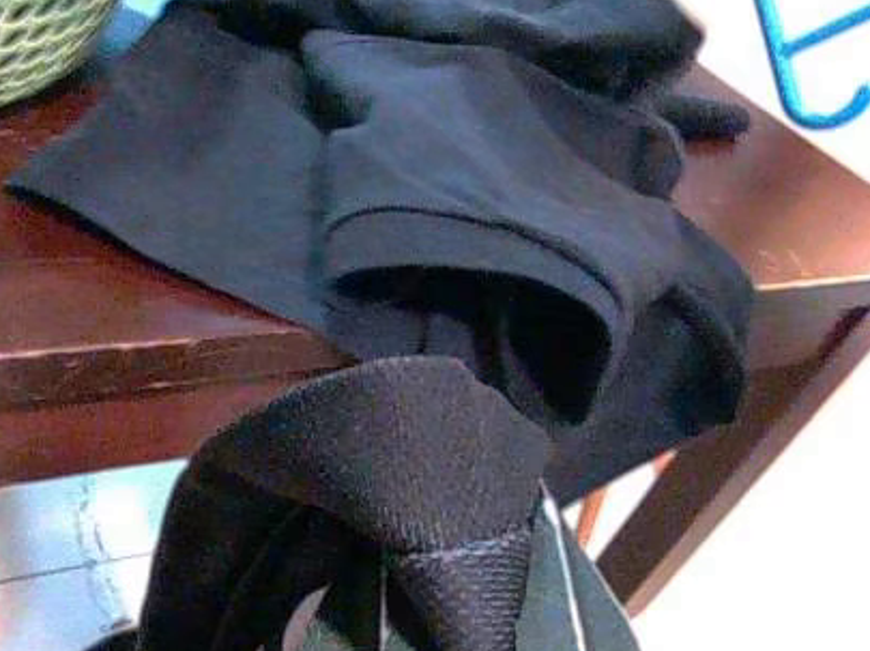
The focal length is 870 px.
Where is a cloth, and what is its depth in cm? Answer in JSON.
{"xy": [398, 142], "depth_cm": 28.6}
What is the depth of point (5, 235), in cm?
26.8
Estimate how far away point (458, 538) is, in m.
0.079
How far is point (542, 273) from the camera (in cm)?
25.0
